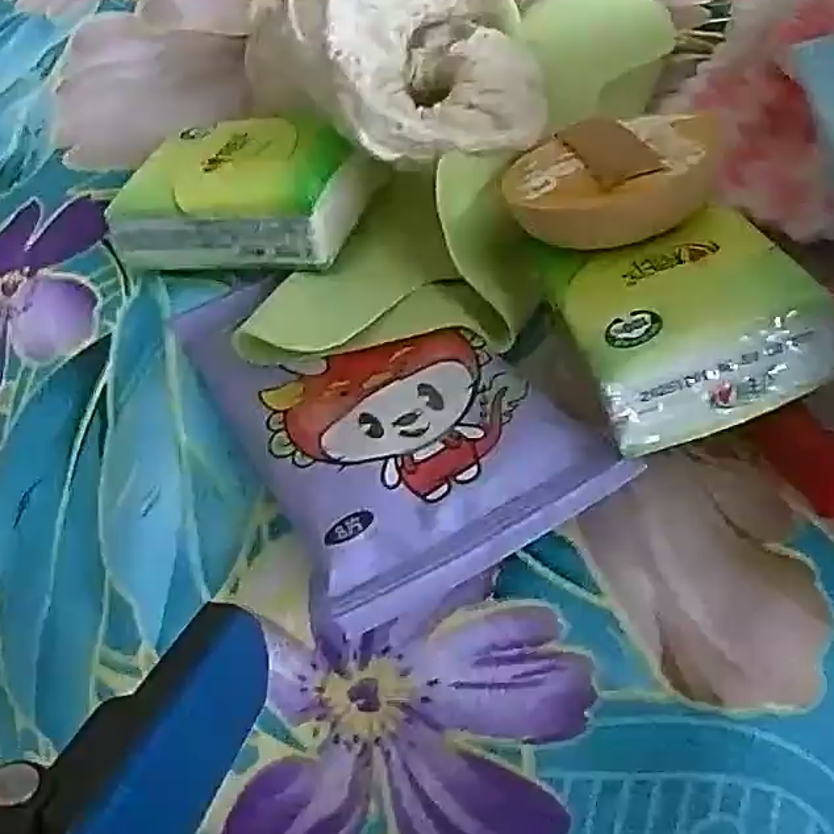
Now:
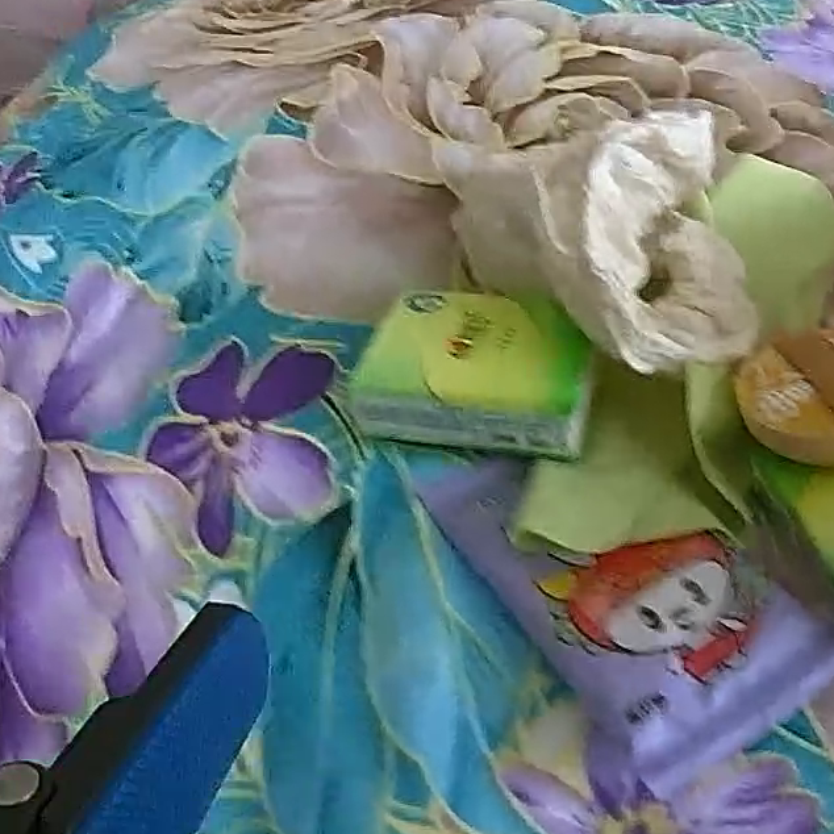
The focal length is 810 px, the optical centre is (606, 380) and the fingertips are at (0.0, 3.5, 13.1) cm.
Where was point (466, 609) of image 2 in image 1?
[201, 437]
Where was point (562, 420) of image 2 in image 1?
[305, 222]
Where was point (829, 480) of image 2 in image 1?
[600, 266]
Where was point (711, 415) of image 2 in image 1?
[473, 207]
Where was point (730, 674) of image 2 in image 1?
[461, 489]
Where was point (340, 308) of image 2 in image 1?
[137, 158]
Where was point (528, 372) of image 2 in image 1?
[270, 175]
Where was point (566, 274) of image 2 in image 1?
[309, 66]
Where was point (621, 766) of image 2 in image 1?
[328, 603]
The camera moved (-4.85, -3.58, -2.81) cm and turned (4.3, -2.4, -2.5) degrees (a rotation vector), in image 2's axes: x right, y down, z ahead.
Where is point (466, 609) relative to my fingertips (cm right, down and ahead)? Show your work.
Same point in image 1: (201, 437)
Lens distortion: too large to triangulate
Estimated depth ≈ 19.4 cm
Right of the camera ≈ -3.5 cm
Down from the camera ≈ 5.7 cm
Offset = (right, down, depth) - fingertips = (-3.5, 5.7, 19.4) - (0.0, 3.5, 13.1) = (-3.5, 2.2, 6.3) cm
Would closing now pinch that exact spot? no
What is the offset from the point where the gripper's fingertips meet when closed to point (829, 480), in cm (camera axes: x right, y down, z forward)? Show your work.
Same point in image 1: (600, 266)
Lens distortion: small
With the camera's turn undone = (600, 266) rotated by (-4.3, 2.4, 2.5) degrees = (637, 328)
Disparity in x = 637 - 829 = -192 px
Pixels from centre = 637 - 606 = 31 px
Depth = (focal length · move right - pixels from centre · move ahead) / disparity = (810 · (-4.85) - 31 · (-2.81)) / (-192) = (-3928.5 - (-87.11)) / (-192) = -3841.39 / (-192) = 20.0 cm
Right of the camera ≈ 5.7 cm
Down from the camera ≈ 2.6 cm
Offset = (right, down, depth) - fingertips = (5.7, 2.6, 20.0) - (0.0, 3.5, 13.1) = (5.7, -0.9, 6.9) cm
Would closing now pinch that exact spot? no
